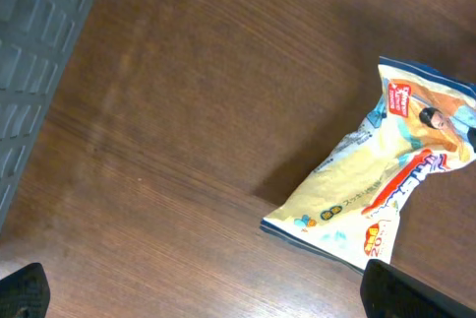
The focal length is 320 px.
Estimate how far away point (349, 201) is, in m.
0.278
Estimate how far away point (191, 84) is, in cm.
30.7
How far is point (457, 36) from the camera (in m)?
0.307
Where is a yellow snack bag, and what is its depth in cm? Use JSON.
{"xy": [435, 125], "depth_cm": 23.4}
